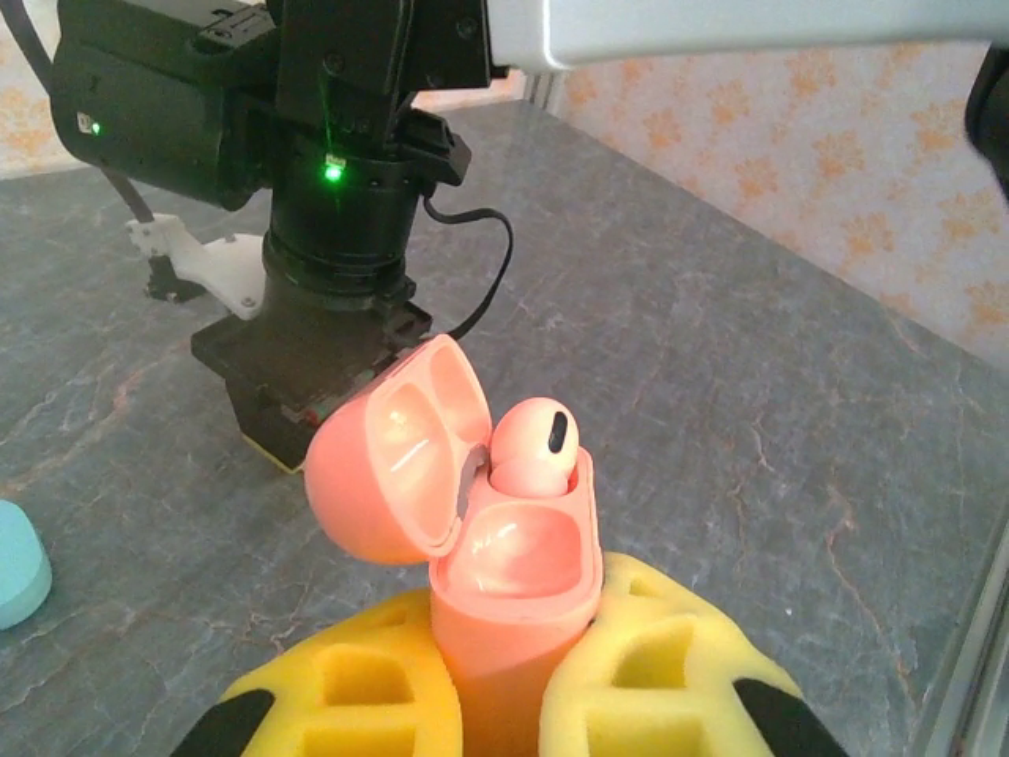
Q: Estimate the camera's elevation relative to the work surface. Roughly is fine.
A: The camera is at 299 mm.
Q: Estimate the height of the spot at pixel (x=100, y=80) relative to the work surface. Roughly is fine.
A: It's 204 mm up.
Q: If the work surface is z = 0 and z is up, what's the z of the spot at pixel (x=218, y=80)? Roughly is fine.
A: Its height is 213 mm.
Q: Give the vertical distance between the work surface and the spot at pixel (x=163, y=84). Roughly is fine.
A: Its height is 207 mm.
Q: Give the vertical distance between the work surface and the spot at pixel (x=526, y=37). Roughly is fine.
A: It's 250 mm up.
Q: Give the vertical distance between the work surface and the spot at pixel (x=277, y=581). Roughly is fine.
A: It's 0 mm up.
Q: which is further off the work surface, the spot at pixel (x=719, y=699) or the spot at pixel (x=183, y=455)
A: The spot at pixel (x=719, y=699) is higher.
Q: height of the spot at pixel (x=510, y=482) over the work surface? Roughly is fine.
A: It's 224 mm up.
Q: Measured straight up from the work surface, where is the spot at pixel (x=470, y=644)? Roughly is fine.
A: Its height is 231 mm.
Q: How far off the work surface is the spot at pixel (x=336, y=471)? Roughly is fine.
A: Its height is 243 mm.
